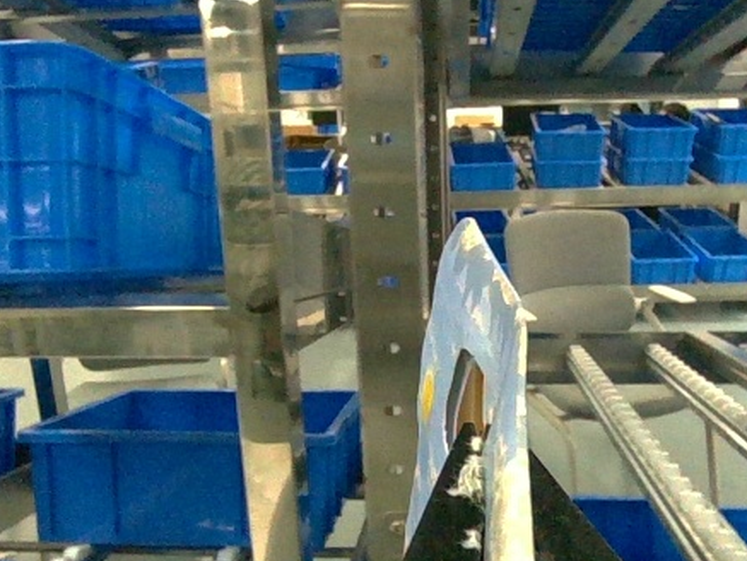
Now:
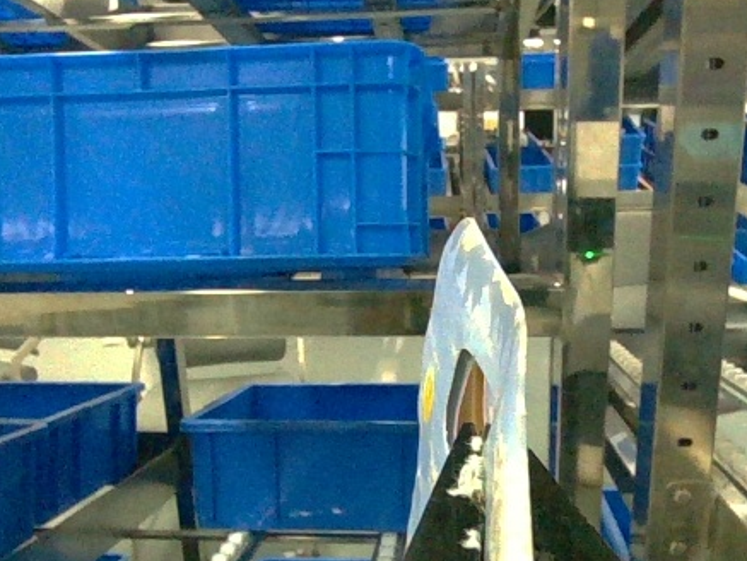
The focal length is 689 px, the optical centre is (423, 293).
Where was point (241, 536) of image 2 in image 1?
[78, 549]
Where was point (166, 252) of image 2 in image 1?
out of view
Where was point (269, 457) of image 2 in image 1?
[106, 469]
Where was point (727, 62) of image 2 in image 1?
[388, 59]
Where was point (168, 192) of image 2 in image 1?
out of view
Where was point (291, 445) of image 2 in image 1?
[128, 457]
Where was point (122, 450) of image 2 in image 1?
out of view
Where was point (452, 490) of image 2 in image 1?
on the gripper
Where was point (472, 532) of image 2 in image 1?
on the gripper
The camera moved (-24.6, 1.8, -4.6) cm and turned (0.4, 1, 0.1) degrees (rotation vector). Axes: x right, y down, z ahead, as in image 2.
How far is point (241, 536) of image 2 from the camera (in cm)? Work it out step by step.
In image 1: (78, 549)
Lens distortion: small
Corrected for the turn = (78, 549) rotated by (-0.4, -1, -0.1) degrees = (62, 557)
Disparity in x = 62 - 241 = -179 px
Pixels from centre = 62 - 423 = -361 px
Depth = (focal length · move right - pixels from centre · move ahead) / disparity = (689 · (-24.6) - (-361) · (-4.6)) / (-179) = (-16949.4 - 1660.6) / (-179) = -18610 / (-179) = 104.0 cm
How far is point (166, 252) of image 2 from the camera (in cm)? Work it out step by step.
In image 1: out of view, so can't triangulate
Depth ≈ 52.8 cm
